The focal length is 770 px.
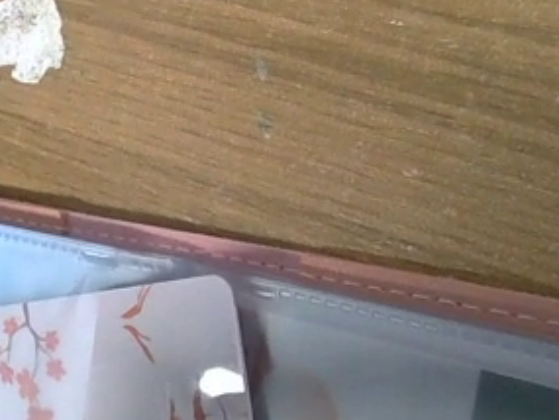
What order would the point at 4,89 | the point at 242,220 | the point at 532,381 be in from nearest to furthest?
the point at 532,381 < the point at 242,220 < the point at 4,89

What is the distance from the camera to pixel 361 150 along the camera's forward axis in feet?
0.34

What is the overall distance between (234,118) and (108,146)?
2.4cm

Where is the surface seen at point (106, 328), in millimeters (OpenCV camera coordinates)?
(-25, 17, 110)

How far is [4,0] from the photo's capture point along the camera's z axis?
13.6 cm

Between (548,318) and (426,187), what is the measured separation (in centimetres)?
2.1

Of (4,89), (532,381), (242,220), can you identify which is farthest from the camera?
(4,89)

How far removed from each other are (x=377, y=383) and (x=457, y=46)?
0.04 m

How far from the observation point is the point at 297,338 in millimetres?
101

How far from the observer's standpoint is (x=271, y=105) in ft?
0.36

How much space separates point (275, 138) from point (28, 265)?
46 millimetres

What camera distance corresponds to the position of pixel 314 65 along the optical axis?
10.8 centimetres

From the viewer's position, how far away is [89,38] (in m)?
0.13

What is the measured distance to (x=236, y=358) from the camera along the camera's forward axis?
10.0cm

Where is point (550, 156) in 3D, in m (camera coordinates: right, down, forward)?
(0.030, -0.006, 0.095)

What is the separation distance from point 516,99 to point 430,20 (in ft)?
0.05

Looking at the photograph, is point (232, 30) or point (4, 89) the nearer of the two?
point (232, 30)

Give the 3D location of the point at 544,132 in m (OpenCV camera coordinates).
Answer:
(0.030, -0.009, 0.095)

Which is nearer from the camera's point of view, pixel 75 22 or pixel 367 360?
pixel 367 360

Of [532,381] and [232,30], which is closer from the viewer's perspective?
[532,381]

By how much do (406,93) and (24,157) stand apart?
0.07m

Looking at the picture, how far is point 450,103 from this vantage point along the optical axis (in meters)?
0.10

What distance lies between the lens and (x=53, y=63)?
130 millimetres
